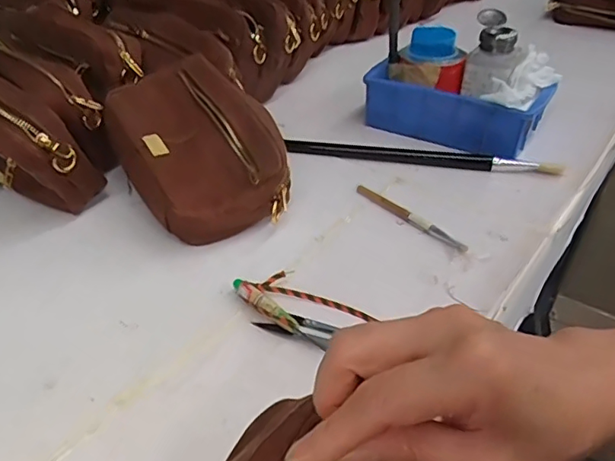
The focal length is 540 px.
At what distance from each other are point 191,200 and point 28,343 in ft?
0.53

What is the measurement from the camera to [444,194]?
0.53m

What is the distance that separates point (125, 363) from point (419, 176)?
1.120 ft

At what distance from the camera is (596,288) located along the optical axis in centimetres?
91.0

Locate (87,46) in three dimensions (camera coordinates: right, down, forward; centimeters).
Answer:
(-22.9, -19.2, 56.4)

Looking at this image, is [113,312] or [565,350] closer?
[565,350]

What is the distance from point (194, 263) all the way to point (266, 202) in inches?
3.18

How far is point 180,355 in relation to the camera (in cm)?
37.9

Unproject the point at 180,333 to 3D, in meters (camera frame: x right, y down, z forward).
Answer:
(-0.092, 0.075, 0.396)

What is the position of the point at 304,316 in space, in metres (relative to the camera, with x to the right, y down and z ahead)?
(-0.002, 0.064, 0.404)

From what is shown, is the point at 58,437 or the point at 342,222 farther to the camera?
the point at 342,222

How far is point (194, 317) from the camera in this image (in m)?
0.41

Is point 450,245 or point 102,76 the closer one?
point 450,245

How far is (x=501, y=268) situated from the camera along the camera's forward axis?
0.45m

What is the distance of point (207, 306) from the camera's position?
420 mm

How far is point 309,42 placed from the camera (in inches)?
30.75

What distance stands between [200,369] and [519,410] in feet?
0.76

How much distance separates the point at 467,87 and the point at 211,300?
1.371 feet

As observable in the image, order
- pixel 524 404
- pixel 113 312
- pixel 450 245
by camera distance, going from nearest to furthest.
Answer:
pixel 524 404, pixel 113 312, pixel 450 245

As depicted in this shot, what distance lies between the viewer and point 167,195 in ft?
1.51

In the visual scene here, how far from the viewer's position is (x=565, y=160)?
2.361 feet

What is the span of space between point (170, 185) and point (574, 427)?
35.7 cm

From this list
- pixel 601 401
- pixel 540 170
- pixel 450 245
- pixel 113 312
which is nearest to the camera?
pixel 601 401
